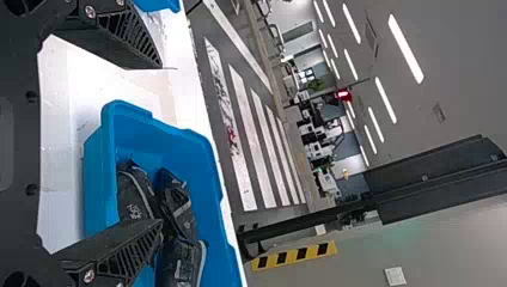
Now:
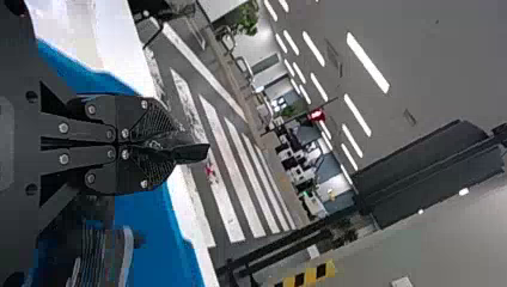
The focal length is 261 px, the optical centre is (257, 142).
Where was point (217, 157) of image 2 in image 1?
[239, 128]
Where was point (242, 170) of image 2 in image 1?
[261, 142]
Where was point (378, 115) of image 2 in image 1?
[407, 104]
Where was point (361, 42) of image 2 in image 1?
[402, 26]
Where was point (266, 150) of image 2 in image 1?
[287, 123]
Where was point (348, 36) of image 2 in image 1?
[390, 18]
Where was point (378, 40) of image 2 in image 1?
[421, 26]
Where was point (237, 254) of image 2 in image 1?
[249, 221]
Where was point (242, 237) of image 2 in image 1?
[254, 206]
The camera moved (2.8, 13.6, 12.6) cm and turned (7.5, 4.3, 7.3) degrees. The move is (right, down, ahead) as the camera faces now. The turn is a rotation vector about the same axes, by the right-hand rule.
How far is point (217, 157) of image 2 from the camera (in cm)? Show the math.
Same point in image 1: (239, 128)
Lens distortion: small
Without the rotation = (239, 128) rotated by (-7.5, -4.3, -7.3) degrees = (220, 166)
Parallax in y = 166 - 157 = 9 px, too small to triangulate
Depth by eye ≈ 330.1 cm
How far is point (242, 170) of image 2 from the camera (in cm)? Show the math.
Same point in image 1: (261, 142)
Lens distortion: small
Without the rotation = (261, 142) rotated by (-7.5, -4.3, -7.3) degrees = (244, 177)
Parallax in y = 177 - 170 = 7 px, too small to triangulate
Depth by eye ≈ 415.1 cm
